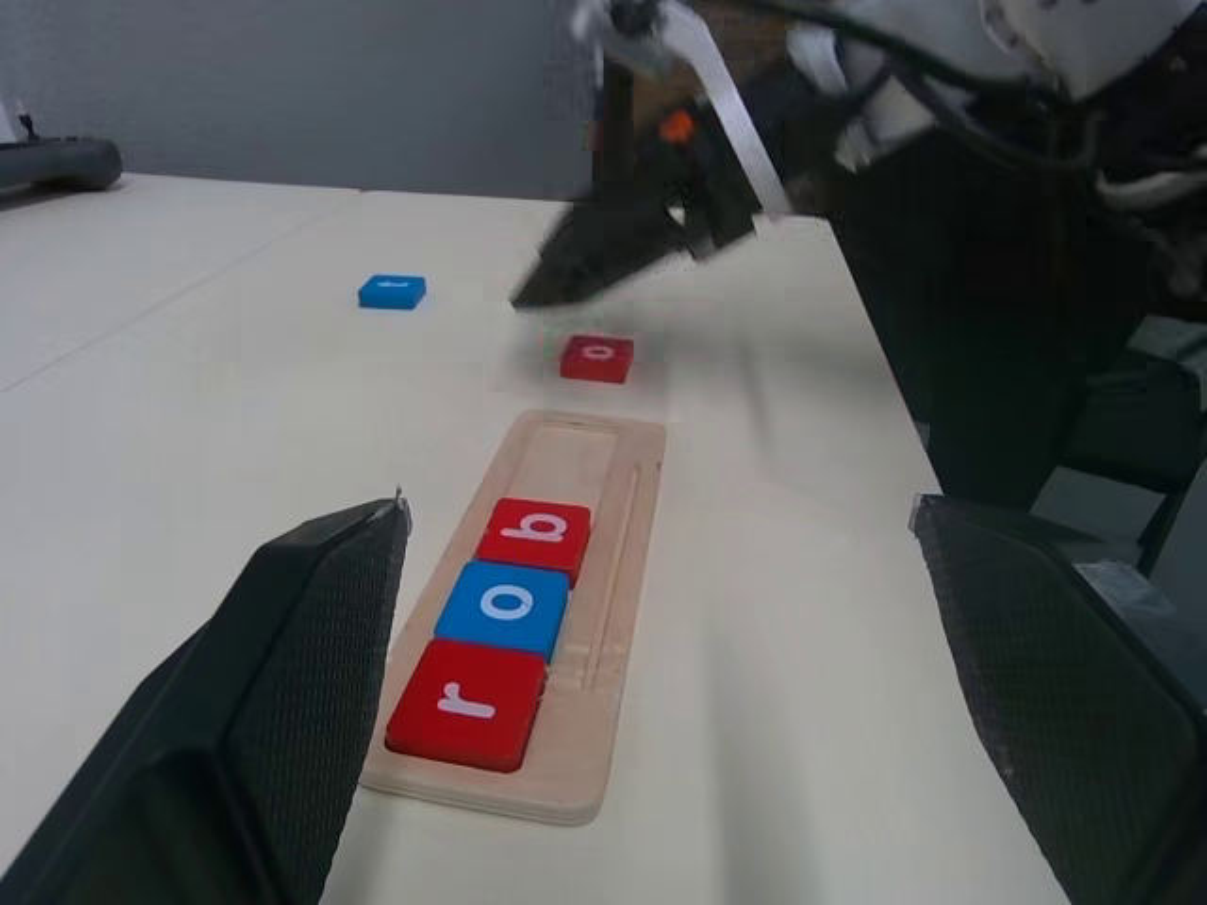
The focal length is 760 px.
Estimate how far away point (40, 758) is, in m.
0.169
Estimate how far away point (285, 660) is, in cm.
6.7
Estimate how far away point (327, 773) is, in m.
0.075
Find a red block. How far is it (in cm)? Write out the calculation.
Pixel: (466, 706)
Endpoints: (404, 692), (534, 716)
Apparent size = √((534 - 404)² + (716 - 692)²) = 132 px
True size ≈ 3.0 cm
Distance from the camera = focal length · true size / apparent size = 760 · 3.0 / 132 = 17.3 cm
